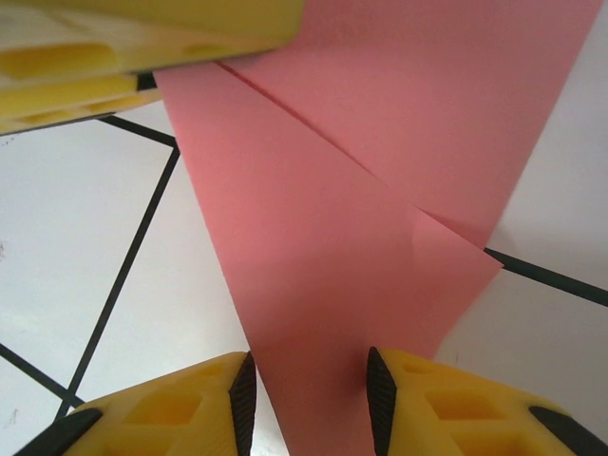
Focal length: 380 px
the surface at (486, 115) / the creased coral-red sheet near (380, 190) distance = 0.038 m
viewer distance to the creased coral-red sheet near (380, 190) = 0.108 m
the surface at (275, 381) behind the surface at (473, 437) (depth) = 0.048 m
